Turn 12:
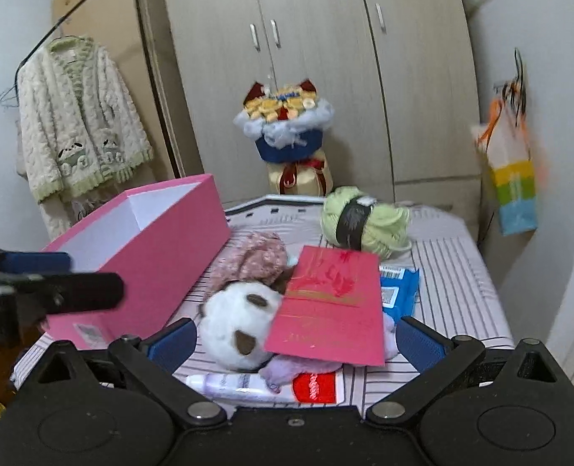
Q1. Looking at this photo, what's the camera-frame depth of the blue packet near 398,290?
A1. 11.6 inches

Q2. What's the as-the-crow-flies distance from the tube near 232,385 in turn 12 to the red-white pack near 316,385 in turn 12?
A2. 2.7 inches

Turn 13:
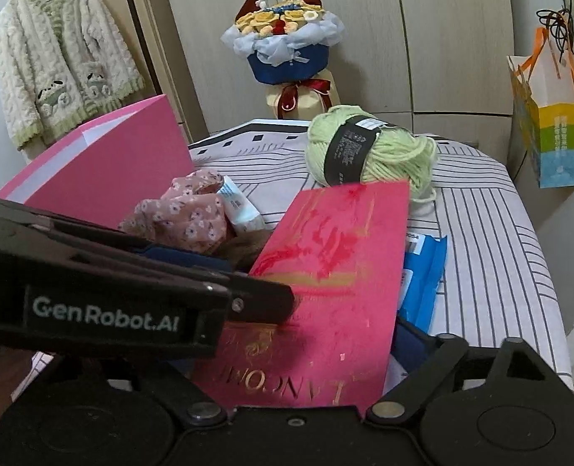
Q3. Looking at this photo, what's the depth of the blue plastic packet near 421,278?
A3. 6.8 inches

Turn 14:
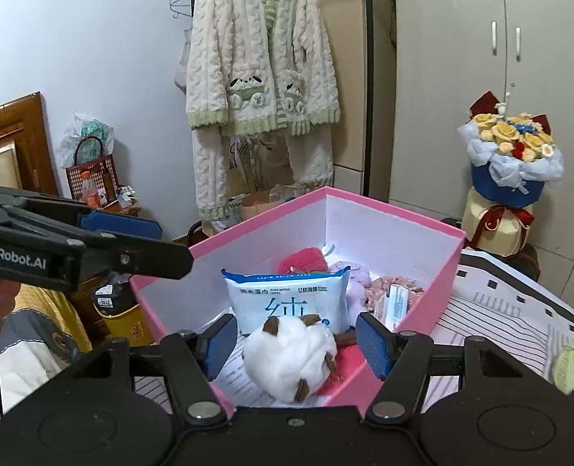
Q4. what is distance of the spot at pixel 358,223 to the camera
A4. 16.2 inches

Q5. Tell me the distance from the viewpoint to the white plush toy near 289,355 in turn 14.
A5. 9.5 inches

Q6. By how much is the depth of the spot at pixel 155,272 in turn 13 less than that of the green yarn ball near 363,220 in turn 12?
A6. 11.5 inches

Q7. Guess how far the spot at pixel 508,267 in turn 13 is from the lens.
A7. 7.4 inches

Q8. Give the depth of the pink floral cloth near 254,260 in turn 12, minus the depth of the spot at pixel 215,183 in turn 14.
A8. -30.9 inches

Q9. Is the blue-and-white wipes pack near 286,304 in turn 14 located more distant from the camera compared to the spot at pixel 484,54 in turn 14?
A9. No

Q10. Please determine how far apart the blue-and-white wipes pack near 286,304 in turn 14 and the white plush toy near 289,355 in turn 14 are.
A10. 2.3 inches

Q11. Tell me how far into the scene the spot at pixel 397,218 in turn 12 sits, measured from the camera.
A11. 13.8 inches

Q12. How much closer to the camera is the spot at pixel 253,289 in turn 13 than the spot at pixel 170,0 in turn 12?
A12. 30.9 inches

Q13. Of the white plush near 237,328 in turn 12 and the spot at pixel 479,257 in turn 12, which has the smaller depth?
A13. The white plush near 237,328 in turn 12

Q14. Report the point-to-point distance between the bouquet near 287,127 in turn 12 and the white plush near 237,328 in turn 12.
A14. 26.1 inches

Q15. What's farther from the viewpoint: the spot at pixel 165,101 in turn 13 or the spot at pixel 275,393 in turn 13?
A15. The spot at pixel 165,101 in turn 13

